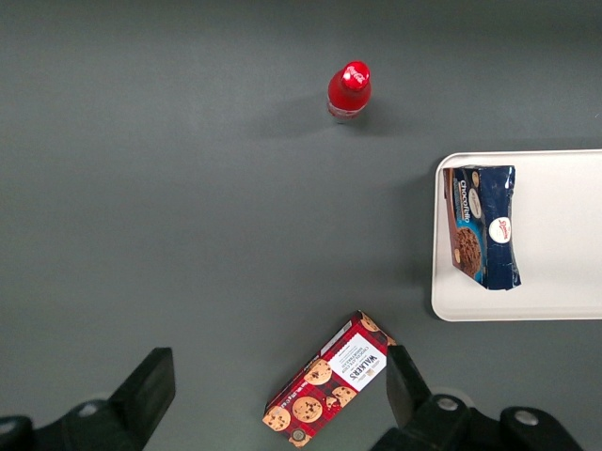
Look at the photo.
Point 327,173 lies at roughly 0.56 meters from the camera.
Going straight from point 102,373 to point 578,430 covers 0.82 meters.
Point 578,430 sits 0.62 meters from the camera.
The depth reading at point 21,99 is 0.56 meters.
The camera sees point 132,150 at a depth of 0.56 meters.
